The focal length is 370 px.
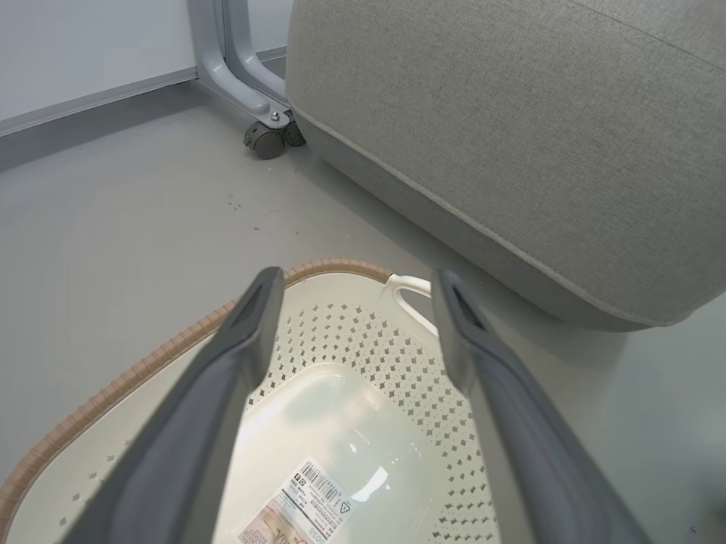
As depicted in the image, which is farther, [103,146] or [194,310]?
[103,146]

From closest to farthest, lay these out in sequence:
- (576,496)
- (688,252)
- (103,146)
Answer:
(576,496)
(688,252)
(103,146)

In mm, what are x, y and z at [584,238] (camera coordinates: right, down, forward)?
(208, -32, 353)

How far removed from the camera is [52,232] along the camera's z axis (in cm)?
44.2

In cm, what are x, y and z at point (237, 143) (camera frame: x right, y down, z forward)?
(-21.4, -22.2, 61.9)

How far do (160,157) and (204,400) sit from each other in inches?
24.03

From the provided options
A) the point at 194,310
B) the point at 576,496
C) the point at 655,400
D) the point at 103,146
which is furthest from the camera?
the point at 103,146

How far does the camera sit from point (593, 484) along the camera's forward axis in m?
0.056

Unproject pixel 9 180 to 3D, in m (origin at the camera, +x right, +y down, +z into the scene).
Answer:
(-0.499, -0.130, 0.479)

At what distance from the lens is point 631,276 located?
349 mm

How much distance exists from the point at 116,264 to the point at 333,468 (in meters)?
0.345

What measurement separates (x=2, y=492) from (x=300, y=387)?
0.245 m

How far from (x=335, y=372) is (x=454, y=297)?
320 millimetres

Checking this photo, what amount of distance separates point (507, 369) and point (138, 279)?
1.506ft

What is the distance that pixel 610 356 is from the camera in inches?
19.56

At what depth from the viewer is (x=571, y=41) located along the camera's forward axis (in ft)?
0.958

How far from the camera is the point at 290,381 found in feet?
1.235

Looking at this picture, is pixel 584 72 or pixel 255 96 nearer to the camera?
pixel 584 72

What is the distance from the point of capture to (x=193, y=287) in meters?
0.436

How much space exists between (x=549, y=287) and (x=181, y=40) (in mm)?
645

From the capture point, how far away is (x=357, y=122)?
447 mm

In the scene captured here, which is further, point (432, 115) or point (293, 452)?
point (432, 115)

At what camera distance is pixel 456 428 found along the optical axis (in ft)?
1.083
